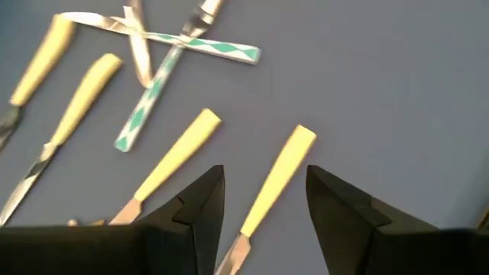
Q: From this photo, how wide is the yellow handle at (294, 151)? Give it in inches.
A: I'd say 0.7 inches.
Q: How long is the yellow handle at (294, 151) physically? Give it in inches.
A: Best guess, 4.4 inches.
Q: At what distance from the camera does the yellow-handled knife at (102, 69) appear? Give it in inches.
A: Roughly 10.2 inches.
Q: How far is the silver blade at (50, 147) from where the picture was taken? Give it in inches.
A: 10.3 inches, roughly.
